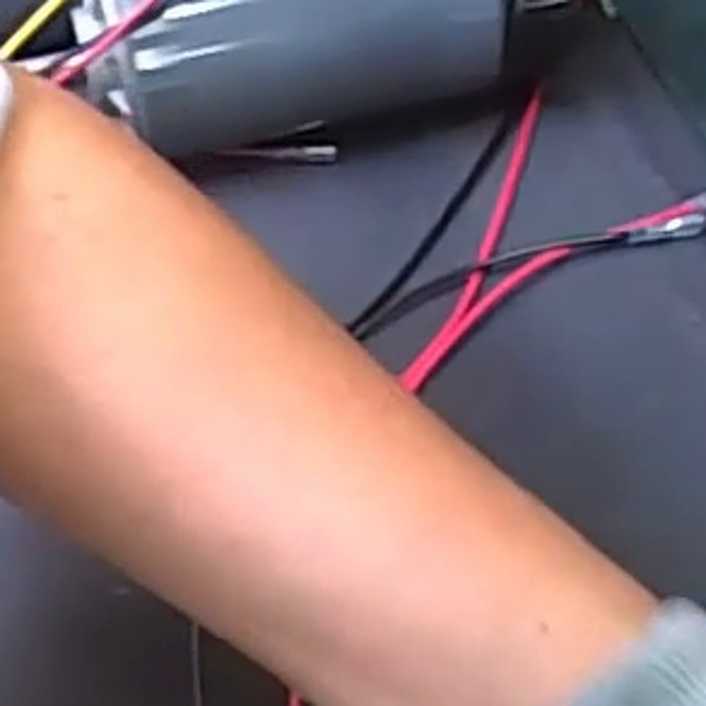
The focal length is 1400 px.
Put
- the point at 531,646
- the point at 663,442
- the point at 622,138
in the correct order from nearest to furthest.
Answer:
the point at 531,646 → the point at 663,442 → the point at 622,138

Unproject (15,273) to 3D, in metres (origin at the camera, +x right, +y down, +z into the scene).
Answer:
(-0.063, -0.015, 0.264)

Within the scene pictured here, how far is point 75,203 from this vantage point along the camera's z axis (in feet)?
0.89

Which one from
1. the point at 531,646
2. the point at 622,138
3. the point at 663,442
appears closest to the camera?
the point at 531,646

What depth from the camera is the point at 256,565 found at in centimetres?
25.6

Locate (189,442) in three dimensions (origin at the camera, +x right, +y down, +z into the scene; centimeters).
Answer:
(-3.0, 1.6, 25.5)

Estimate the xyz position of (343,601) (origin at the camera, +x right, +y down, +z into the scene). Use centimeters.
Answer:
(-0.2, 4.4, 24.8)

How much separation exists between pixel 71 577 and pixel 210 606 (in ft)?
0.53

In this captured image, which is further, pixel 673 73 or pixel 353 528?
pixel 673 73

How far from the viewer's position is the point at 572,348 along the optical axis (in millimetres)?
465

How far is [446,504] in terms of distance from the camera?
0.818 feet

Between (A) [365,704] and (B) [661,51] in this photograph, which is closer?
(A) [365,704]

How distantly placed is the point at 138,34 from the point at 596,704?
0.32 meters

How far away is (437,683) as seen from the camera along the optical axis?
0.797 feet

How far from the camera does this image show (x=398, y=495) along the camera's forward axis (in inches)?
9.79

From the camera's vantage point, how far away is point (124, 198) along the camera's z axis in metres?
0.27

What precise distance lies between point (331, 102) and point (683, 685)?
320 mm

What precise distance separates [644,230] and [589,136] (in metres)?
0.05

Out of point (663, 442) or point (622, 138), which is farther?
point (622, 138)

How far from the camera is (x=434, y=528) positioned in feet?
0.81

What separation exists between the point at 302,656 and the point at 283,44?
0.28m

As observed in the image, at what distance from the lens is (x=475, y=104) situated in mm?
517

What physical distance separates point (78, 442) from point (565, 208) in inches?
10.79
